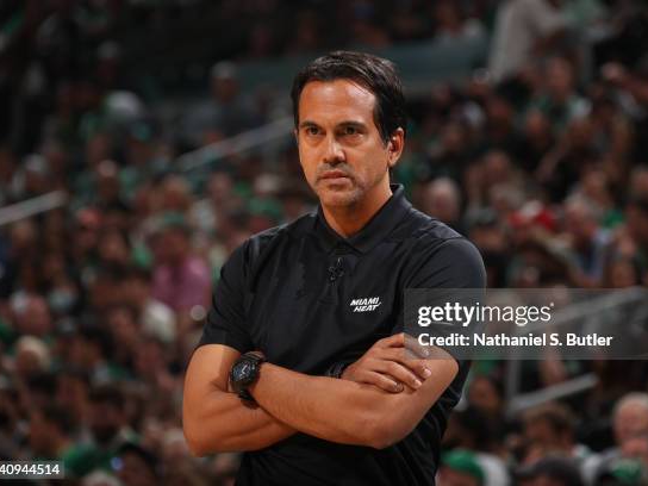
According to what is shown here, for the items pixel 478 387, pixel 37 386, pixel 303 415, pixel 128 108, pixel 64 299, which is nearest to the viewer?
pixel 303 415

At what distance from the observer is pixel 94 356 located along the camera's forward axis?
15.7m

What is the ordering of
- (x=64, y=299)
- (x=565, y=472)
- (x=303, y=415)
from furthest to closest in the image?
(x=64, y=299) > (x=565, y=472) > (x=303, y=415)

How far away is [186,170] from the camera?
22726mm

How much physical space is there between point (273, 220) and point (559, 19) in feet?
14.9

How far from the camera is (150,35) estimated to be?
97.0ft

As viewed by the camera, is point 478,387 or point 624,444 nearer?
point 624,444

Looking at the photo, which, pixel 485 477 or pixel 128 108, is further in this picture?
pixel 128 108

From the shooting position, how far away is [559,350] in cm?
695

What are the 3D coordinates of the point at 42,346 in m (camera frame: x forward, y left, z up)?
(16.28, 1.81, -0.66)

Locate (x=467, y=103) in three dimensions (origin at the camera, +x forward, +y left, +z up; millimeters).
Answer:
(20869, -1186, 1157)

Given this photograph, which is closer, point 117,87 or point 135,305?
point 135,305

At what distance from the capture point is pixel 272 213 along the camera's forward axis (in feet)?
59.1

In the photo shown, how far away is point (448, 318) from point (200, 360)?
0.74 meters

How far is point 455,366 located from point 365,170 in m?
0.51

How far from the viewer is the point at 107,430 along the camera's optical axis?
13616 millimetres

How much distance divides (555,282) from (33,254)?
6.91m

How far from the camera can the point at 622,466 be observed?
402 inches

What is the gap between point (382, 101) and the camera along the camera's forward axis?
18.3 ft

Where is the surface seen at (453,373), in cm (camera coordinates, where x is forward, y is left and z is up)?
(535, -27, -28)

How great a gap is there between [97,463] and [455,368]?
7739mm

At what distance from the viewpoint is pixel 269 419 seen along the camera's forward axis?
546cm

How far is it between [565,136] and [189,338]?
3346mm
